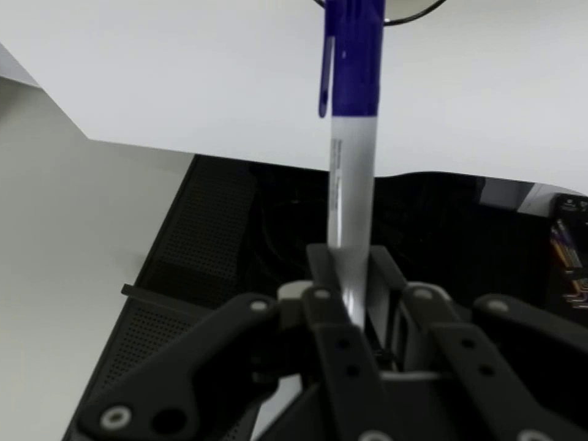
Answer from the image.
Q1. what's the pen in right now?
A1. between the gripper's fingers

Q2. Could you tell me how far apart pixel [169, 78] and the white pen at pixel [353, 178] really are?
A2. My estimate is 43.5 centimeters.

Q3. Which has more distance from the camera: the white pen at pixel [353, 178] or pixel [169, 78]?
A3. Pixel [169, 78] is further.

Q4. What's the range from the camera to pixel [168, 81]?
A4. Roughly 52.5 centimeters from the viewpoint.

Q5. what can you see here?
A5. a pen, black gripper fingers, a white surface, a dark glossy panel, a black box with colorful markings

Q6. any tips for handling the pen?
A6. keep a gentle but firm grip on the barrel so it doesn't slip or tilt.

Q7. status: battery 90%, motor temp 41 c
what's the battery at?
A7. 90%

